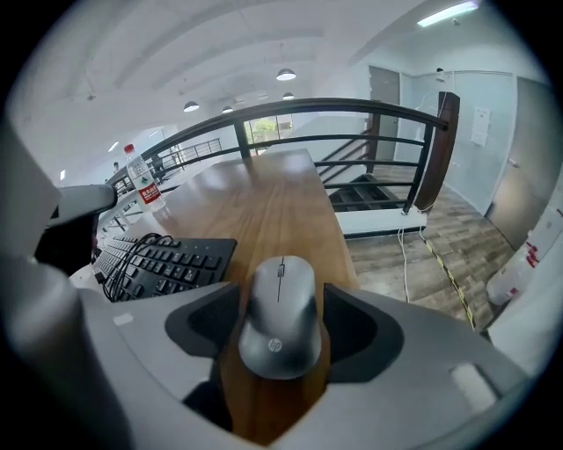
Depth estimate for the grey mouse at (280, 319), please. It's 0.071 m away.
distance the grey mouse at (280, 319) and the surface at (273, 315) Estimated: 0.005 m.
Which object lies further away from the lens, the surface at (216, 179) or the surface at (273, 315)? The surface at (216, 179).
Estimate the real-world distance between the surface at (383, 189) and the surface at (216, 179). It's about 1.894 m.
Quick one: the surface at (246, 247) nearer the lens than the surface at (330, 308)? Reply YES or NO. NO
